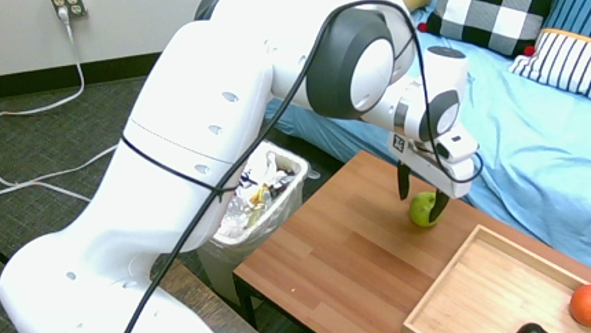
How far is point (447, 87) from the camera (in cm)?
87.8
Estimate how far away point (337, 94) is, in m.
0.490
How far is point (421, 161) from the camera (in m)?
1.035
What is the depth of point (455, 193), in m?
0.977
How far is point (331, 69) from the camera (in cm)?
48.0
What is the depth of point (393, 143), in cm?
109.3
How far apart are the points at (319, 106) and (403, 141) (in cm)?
58.2
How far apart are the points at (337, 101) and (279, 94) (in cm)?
7.4
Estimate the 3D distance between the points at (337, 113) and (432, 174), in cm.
54.7
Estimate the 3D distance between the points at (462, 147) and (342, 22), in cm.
52.6
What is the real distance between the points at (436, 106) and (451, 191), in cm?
20.2
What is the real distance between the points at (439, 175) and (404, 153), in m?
0.097
